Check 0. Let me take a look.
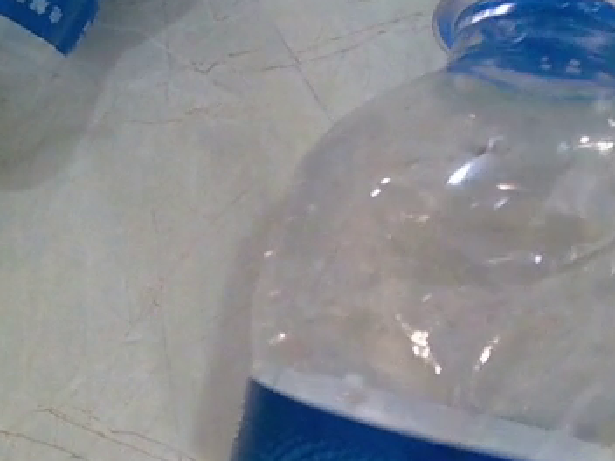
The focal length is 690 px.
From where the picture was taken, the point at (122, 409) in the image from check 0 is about 13cm away.
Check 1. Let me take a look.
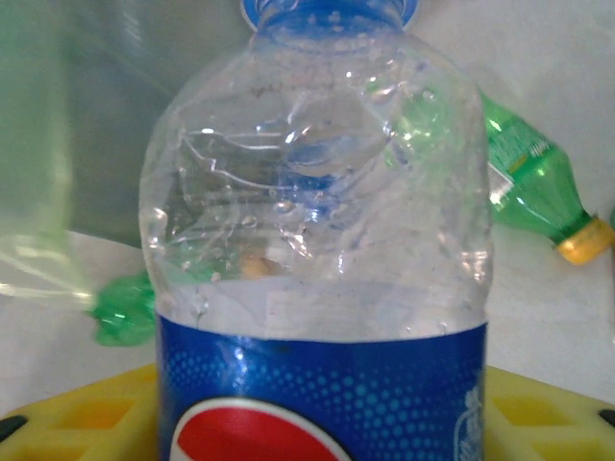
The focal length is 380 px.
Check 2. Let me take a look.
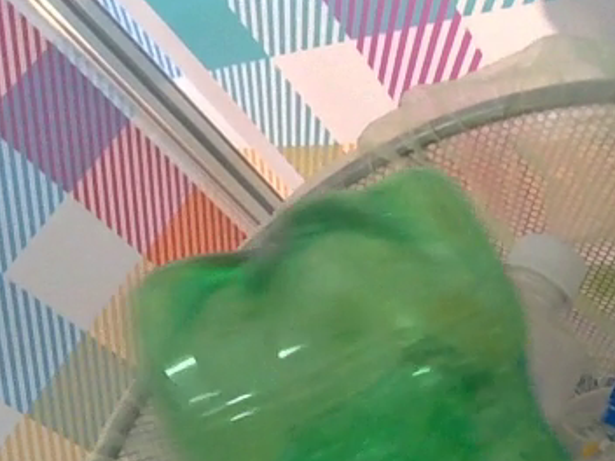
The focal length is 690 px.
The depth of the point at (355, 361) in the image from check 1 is 4cm.
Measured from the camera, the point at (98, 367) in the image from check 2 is 64cm away.
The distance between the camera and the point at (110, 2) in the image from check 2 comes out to 58cm.
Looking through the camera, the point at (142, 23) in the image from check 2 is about 57cm away.
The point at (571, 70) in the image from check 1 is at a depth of 29cm.
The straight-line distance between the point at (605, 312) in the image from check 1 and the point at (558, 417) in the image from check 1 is 23cm.
